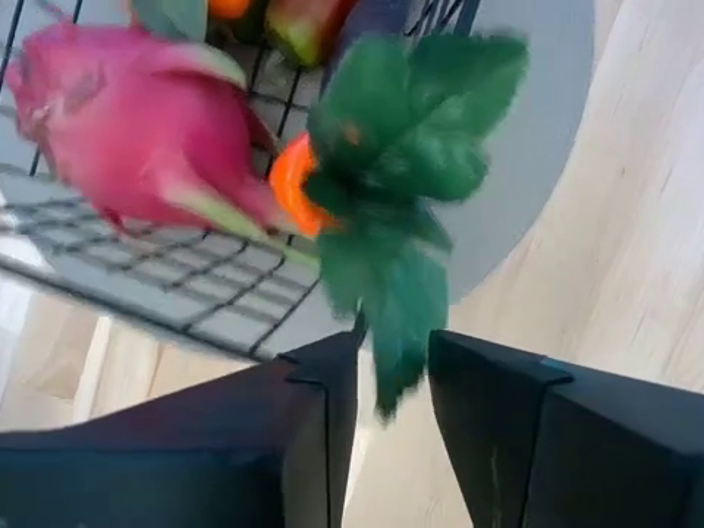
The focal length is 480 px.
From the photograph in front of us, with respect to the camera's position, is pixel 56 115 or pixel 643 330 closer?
pixel 56 115

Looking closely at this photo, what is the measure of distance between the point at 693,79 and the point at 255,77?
249mm

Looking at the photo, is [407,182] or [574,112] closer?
[407,182]

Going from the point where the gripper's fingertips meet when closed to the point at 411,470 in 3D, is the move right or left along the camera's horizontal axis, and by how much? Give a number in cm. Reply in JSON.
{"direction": "right", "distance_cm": 2.7}

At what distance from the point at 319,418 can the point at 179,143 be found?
0.18 meters

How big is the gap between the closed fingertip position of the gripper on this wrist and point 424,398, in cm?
19.0

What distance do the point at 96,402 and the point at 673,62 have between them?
403mm

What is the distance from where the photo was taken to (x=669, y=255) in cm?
27.1

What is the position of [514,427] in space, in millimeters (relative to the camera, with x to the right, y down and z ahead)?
(21, 22, 63)

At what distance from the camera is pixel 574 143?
273 mm

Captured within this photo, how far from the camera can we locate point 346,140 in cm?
11.3

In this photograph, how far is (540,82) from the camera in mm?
273

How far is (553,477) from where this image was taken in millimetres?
54

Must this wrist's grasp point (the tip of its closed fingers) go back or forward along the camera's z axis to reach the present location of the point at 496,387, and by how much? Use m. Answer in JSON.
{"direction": "back", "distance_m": 0.034}

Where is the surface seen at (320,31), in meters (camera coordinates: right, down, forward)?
(-0.017, -0.121, 0.248)

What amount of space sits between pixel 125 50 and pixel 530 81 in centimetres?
21.2

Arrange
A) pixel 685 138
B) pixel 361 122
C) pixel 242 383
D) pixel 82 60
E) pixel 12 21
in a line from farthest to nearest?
1. pixel 12 21
2. pixel 685 138
3. pixel 82 60
4. pixel 361 122
5. pixel 242 383

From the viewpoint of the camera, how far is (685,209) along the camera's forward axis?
0.883 feet

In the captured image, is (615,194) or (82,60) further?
(615,194)

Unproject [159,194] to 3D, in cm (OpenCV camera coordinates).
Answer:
(-8.6, -3.1, 21.0)

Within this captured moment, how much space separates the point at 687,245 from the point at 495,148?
122mm

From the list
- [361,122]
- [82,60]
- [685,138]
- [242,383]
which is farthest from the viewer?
[685,138]

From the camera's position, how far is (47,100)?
0.19 metres

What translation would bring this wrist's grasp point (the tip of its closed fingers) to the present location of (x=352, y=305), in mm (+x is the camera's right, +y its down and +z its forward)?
(-9, -10, 4)

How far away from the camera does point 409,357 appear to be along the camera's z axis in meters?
0.11

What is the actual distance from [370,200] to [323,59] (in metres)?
0.17

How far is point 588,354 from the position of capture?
27.6 cm
